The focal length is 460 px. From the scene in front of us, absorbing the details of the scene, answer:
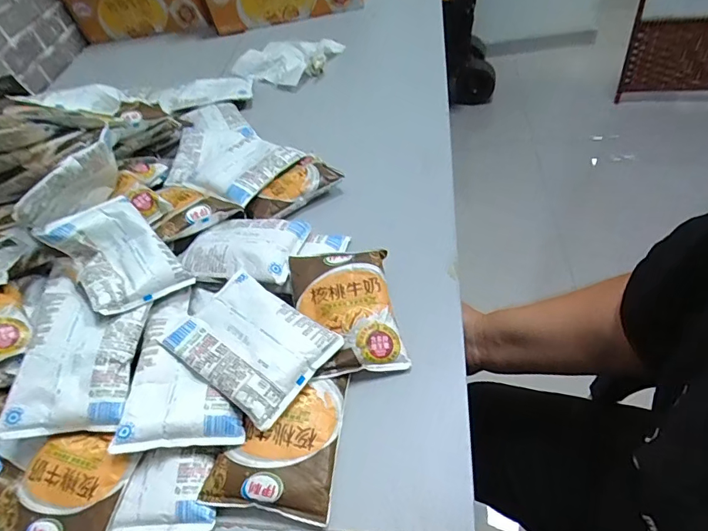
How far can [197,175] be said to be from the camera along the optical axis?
0.563 m

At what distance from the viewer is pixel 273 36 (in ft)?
2.899

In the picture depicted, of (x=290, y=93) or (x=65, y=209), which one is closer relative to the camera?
(x=65, y=209)

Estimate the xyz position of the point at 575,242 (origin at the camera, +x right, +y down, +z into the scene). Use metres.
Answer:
(0.835, -0.085, 1.718)

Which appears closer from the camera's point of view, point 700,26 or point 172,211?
point 172,211

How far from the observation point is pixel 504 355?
1.606 feet

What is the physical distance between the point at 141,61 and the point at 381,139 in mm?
550

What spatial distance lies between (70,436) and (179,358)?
10.2 centimetres

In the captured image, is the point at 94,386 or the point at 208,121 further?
the point at 208,121

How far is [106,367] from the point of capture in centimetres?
37.7

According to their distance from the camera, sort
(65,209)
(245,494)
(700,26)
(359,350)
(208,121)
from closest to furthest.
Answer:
(245,494) → (359,350) → (65,209) → (208,121) → (700,26)

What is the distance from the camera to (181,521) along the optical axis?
1.109 ft

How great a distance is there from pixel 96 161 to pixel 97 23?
0.801m

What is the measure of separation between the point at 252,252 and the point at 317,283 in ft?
0.245

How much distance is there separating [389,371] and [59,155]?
377mm

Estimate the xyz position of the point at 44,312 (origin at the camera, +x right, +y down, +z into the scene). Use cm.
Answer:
(-27.6, 4.2, 40.6)

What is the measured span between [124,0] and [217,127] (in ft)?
1.880

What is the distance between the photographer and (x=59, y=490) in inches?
13.55

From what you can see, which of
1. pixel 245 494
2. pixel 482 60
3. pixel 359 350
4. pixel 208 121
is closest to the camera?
pixel 245 494

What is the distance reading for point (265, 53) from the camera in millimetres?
811

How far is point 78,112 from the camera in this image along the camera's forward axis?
488 mm

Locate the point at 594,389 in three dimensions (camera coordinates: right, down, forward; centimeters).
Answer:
(30.7, 15.8, 58.0)

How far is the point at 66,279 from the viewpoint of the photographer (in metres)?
0.438
